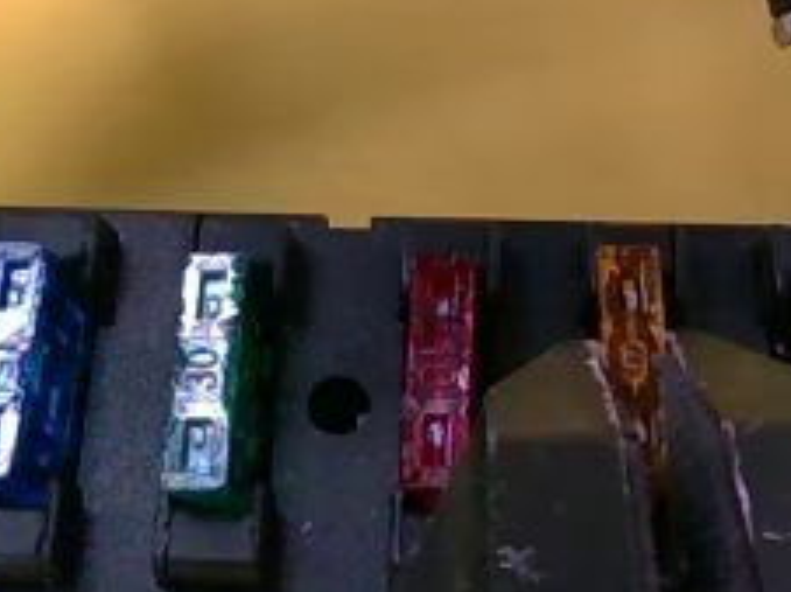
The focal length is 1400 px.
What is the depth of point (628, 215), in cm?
15.1
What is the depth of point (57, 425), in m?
0.112
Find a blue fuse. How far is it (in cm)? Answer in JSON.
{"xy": [33, 338], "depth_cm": 11.2}
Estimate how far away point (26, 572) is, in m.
0.107
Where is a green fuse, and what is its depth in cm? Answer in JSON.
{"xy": [211, 446], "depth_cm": 10.8}
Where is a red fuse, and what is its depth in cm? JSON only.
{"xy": [446, 285], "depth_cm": 11.8}
